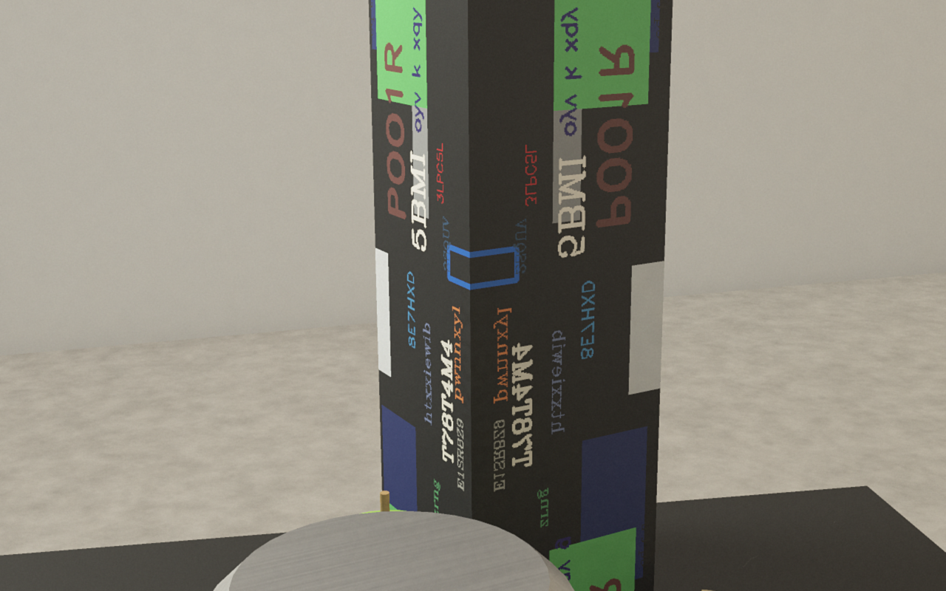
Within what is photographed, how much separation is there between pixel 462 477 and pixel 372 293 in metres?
2.785

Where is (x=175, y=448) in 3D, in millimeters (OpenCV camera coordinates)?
(-558, 286, 2385)

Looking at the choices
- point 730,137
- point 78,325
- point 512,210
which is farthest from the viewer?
point 730,137

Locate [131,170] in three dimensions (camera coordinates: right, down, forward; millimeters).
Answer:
(-788, -289, 2933)

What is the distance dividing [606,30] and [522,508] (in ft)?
0.501

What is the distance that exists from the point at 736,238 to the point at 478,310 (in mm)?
3137

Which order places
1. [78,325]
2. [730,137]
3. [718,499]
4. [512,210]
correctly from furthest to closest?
[730,137]
[78,325]
[718,499]
[512,210]

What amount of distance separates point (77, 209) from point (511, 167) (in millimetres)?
2707

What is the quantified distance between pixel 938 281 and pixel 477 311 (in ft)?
11.271

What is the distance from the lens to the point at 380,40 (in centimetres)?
41.2

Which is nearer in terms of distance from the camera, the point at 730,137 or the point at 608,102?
the point at 608,102

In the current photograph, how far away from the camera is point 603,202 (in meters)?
0.399

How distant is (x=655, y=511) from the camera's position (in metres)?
0.438

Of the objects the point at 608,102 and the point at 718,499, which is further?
the point at 718,499

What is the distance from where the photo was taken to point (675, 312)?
3.272m

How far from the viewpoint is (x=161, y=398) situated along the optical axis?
265.5 cm

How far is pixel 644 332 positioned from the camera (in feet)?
1.372

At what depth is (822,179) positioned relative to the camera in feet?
11.380

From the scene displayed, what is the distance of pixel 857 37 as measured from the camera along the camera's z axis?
3393mm

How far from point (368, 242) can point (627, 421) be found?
8.990 feet

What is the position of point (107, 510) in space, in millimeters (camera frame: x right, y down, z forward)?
(-608, 357, 2118)

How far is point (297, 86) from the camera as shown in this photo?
2.997 m
